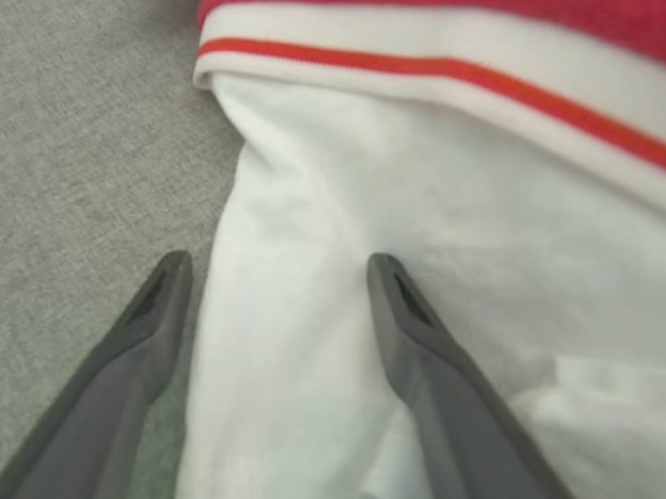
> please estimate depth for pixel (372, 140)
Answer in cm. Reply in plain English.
From the viewpoint of this photo, pixel (372, 140) is 9.7 cm away.
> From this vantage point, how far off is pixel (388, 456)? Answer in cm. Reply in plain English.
Relative to the camera, pixel (388, 456) sits at a depth of 8.2 cm.
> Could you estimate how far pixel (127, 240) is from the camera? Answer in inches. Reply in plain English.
The distance between the lens and pixel (127, 240) is 3.9 in.
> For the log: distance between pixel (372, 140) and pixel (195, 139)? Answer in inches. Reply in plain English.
The distance separating pixel (372, 140) and pixel (195, 139) is roughly 1.9 in.
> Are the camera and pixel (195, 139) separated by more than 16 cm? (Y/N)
N
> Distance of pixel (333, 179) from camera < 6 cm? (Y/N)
N
